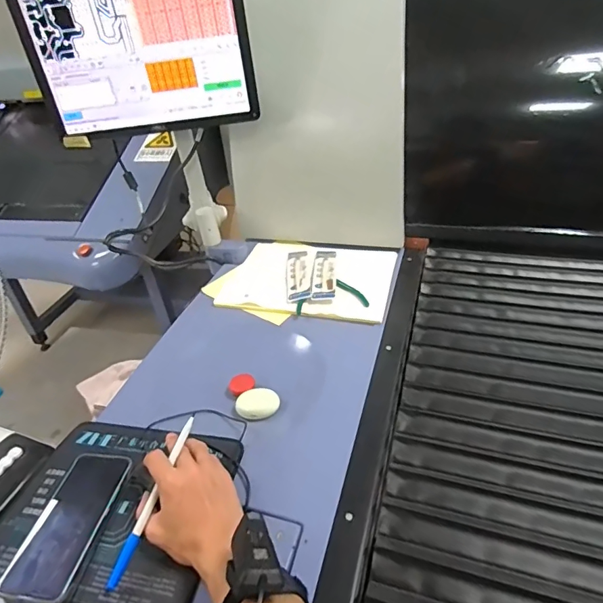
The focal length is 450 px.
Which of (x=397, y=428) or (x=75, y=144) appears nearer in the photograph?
(x=397, y=428)

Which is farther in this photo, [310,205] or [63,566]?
[310,205]

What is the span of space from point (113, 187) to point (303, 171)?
881mm

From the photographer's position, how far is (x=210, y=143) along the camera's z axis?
1512 millimetres

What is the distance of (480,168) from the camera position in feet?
4.644

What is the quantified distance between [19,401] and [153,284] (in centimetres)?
69.4

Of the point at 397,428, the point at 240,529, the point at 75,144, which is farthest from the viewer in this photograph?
the point at 75,144

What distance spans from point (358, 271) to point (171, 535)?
1.842ft

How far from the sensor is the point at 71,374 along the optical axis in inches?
47.39

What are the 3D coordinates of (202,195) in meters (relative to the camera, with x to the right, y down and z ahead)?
(-0.214, -0.227, 0.954)

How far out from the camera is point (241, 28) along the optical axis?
72.8 cm

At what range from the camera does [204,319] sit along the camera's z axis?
2.618 feet

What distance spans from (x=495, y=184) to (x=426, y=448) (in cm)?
112.9

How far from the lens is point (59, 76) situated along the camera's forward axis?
75.5 cm

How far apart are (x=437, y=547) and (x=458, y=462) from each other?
105 millimetres

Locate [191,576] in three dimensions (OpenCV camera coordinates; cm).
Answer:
(-11.0, 27.3, 46.3)

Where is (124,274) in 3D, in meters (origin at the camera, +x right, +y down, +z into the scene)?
(-0.571, -0.088, 1.443)

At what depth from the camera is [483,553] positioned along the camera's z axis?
0.466m

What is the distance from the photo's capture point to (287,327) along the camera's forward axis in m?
0.776

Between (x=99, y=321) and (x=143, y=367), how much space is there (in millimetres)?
2121

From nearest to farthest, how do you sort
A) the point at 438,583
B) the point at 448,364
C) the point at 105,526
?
1. the point at 438,583
2. the point at 105,526
3. the point at 448,364

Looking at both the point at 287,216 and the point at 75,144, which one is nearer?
the point at 75,144

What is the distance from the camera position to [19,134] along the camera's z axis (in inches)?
75.69
